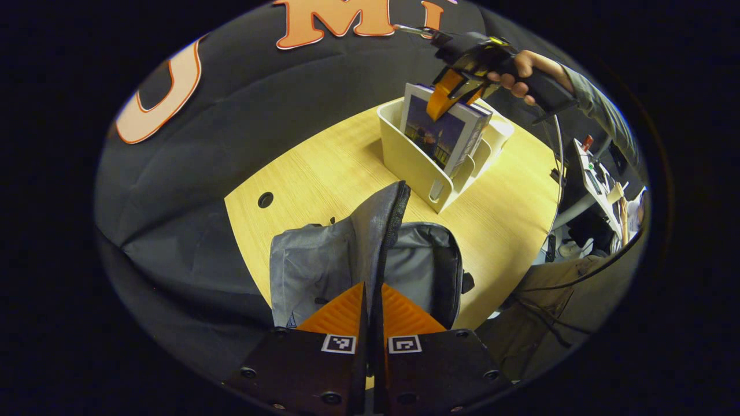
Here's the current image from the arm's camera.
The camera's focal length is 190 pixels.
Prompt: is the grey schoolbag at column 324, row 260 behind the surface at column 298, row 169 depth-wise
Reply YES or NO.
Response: NO

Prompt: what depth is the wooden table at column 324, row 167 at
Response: approx. 20.1 inches

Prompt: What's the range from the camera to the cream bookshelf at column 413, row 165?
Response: approx. 14.5 inches

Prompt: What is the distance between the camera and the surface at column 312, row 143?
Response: approx. 22.3 inches

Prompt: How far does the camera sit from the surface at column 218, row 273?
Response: approx. 19.3 inches

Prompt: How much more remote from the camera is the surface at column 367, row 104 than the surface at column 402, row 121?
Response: approx. 10.1 inches

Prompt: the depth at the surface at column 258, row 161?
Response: approx. 19.6 inches

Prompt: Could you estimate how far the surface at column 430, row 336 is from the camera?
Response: approx. 2.5 inches

